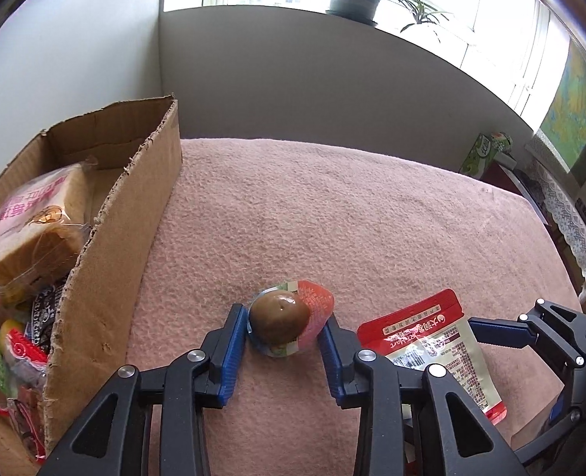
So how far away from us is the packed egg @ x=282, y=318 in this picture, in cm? about 10.2 cm
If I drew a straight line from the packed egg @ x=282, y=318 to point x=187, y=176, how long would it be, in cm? about 14.5 cm
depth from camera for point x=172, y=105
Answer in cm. about 13.3 cm
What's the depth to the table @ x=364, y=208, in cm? about 18.9 cm
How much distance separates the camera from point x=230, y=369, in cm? about 7.4 cm
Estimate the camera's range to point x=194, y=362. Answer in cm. about 7.0 cm
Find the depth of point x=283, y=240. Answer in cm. about 15.4 cm
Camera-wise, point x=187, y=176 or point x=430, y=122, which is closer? point x=187, y=176
